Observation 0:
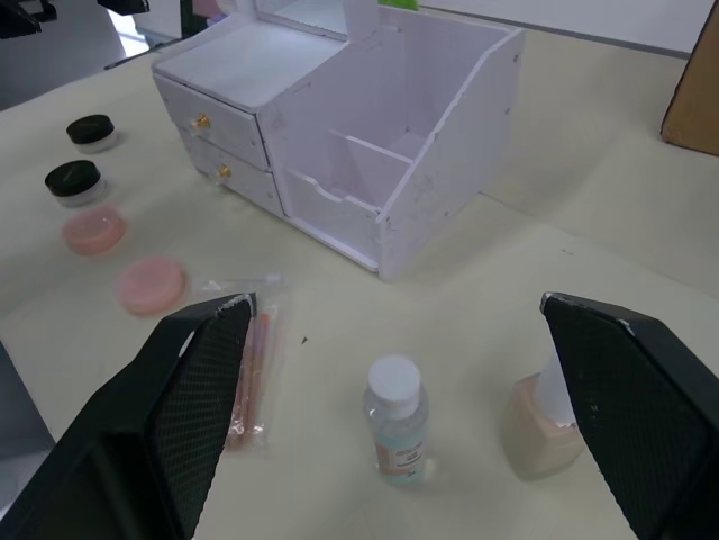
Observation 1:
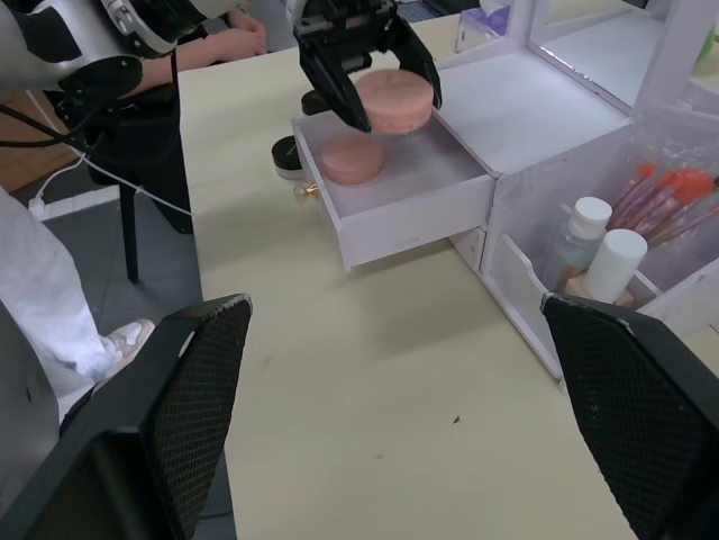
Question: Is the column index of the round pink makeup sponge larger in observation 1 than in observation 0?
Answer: Yes

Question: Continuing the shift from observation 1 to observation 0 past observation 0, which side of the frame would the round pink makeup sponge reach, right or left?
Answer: Left

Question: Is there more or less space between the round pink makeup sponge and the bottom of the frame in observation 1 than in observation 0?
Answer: More

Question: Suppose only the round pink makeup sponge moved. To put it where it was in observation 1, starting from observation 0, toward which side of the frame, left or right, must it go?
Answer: Right

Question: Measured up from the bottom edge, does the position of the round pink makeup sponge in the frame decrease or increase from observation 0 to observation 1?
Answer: Increase

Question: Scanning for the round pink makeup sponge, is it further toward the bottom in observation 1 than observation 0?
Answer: No

